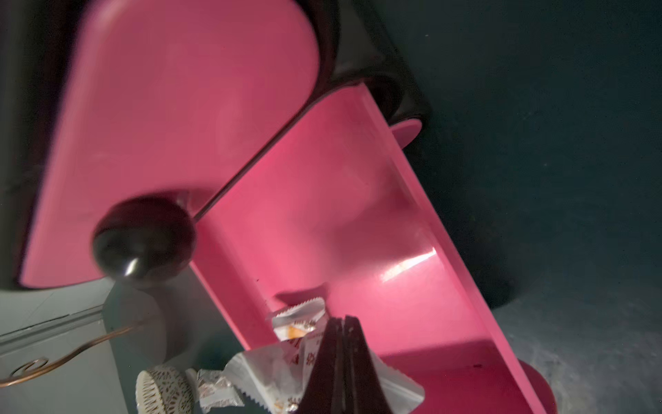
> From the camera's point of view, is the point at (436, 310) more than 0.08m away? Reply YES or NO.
YES.
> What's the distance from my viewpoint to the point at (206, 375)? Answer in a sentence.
It's about 0.329m away.
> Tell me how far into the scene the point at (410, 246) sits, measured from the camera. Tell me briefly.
Around 0.136m.
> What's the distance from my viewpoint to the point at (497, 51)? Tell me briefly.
Roughly 0.157m.
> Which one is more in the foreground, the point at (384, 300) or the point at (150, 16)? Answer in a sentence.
The point at (150, 16) is in front.
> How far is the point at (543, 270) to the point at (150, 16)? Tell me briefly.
Roughly 0.210m.
